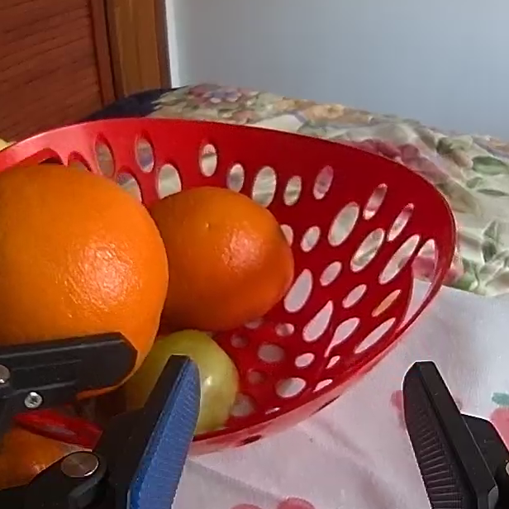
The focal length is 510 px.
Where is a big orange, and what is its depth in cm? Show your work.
Location: (230, 258)
Edge pixels: (216, 188), (233, 327)
Size in pixels = √((233 - 216)² + (327 - 188)²) = 140 px
Actual size ≈ 7.3 cm
Distance = focal length · actual size / size in pixels = 510 · 7.3 / 140 = 26.6 cm
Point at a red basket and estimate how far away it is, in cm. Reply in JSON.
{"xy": [363, 221], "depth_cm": 27.5}
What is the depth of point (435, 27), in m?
1.754
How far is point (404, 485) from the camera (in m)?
0.210
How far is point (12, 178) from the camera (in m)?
0.149
